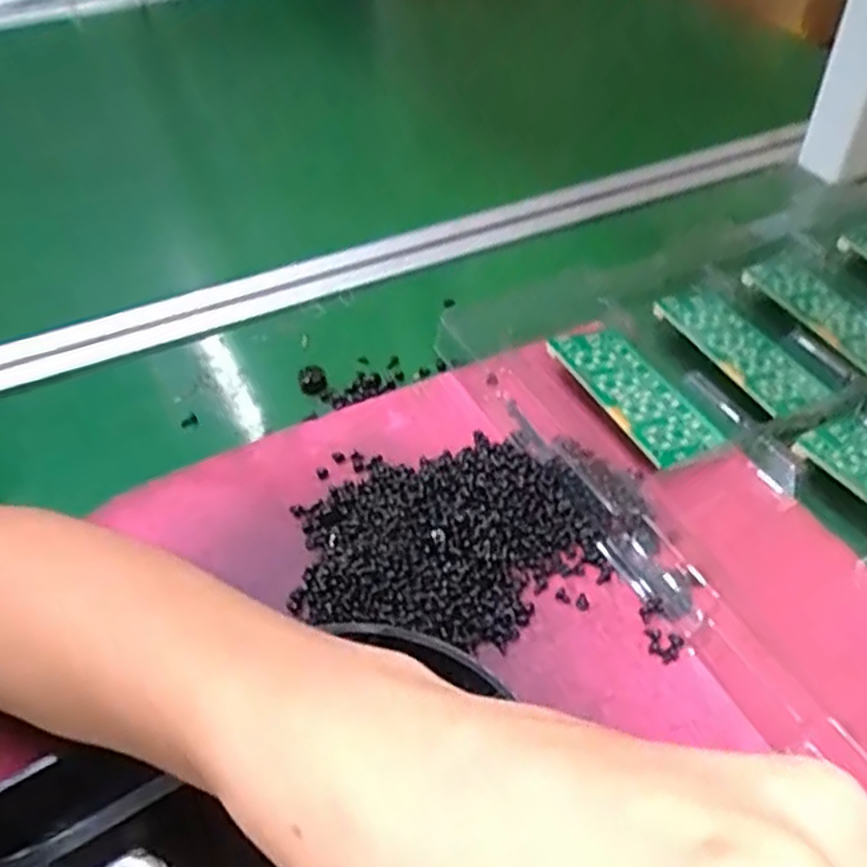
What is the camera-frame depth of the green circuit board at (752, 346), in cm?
41.2
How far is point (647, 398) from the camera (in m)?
0.388
